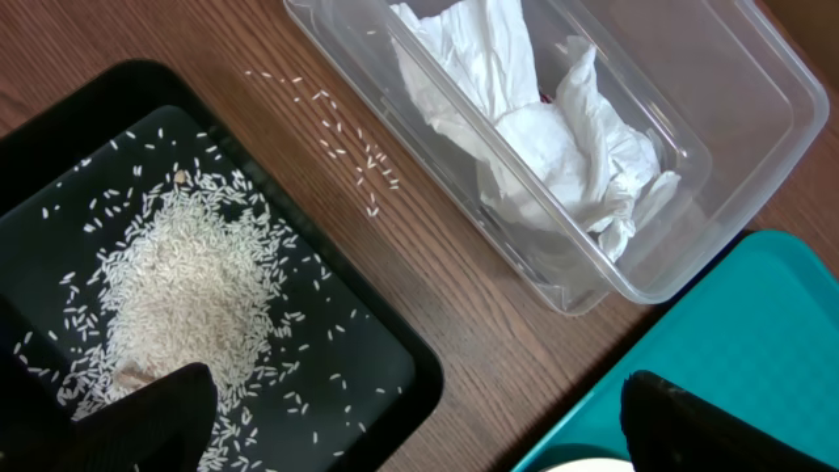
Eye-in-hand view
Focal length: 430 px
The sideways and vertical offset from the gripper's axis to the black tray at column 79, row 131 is 0.216 m left and 0.016 m up.
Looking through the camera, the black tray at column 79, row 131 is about 0.266 m away.
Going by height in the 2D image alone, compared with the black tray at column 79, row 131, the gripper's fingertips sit lower.
